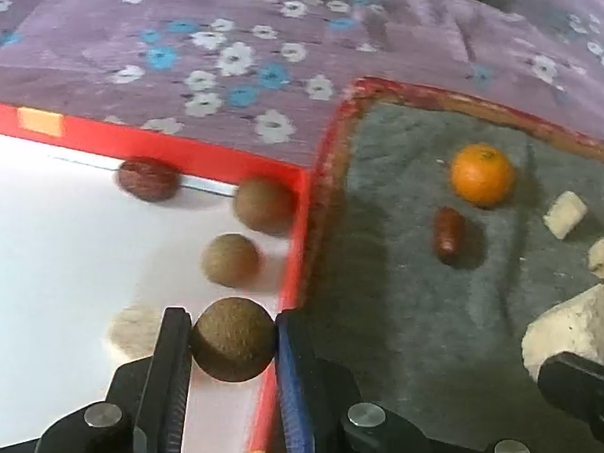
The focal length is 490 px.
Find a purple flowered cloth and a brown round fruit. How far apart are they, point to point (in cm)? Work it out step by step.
Purple flowered cloth: at (205, 27), depth ≈ 32.3 cm
Brown round fruit: at (233, 348), depth ≈ 10.8 cm
Offset across the image ≈ 16.0 cm
Depth offset = 32.3 − 10.8 = 21.5 cm
Total distance = √(offset across the image² + depth offset²) = √(16.0² + 21.5²) = 26.8 cm
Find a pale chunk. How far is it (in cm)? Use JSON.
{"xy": [136, 328], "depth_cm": 16.2}
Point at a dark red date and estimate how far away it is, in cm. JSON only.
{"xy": [146, 177], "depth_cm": 21.7}
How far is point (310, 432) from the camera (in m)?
0.075
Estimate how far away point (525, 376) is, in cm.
17.5
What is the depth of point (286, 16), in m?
0.339
